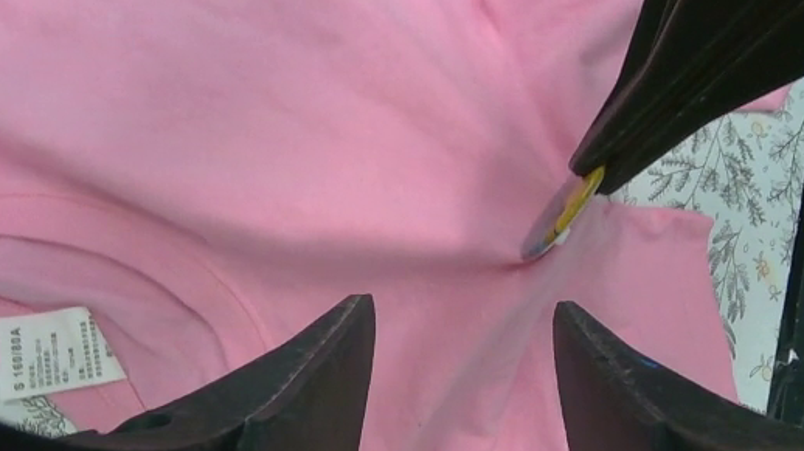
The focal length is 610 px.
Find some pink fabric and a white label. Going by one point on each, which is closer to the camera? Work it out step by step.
Pink fabric: at (284, 89), depth ≈ 29.0 cm
White label: at (50, 352), depth ≈ 23.0 cm
Depths: 23.0 < 29.0
Closer: white label
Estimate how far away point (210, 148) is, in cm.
27.0
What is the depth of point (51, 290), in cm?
23.1
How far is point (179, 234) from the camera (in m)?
0.257
